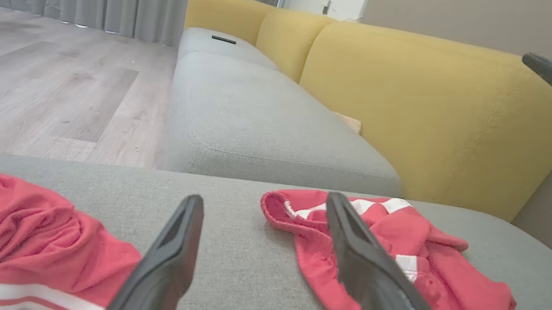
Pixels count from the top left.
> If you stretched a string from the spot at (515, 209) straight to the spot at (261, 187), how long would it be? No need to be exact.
Looks like 30 in.
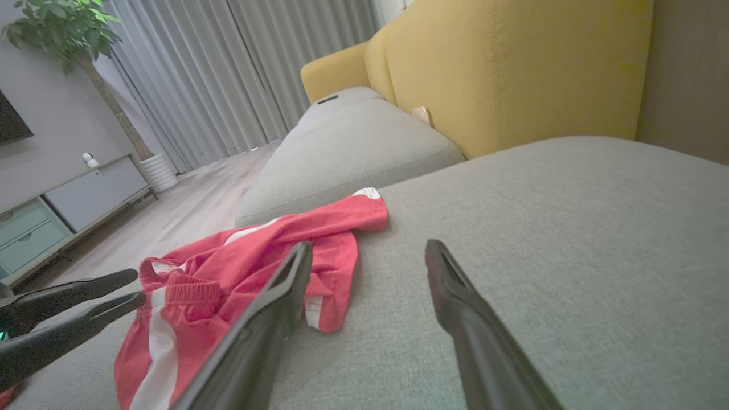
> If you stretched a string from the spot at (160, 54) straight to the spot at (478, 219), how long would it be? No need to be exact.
Looks like 164 in.
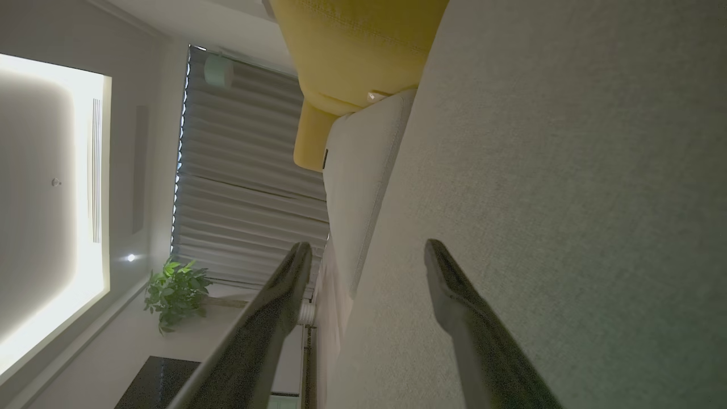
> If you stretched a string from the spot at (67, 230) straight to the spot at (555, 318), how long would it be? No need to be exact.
Looks like 137 in.
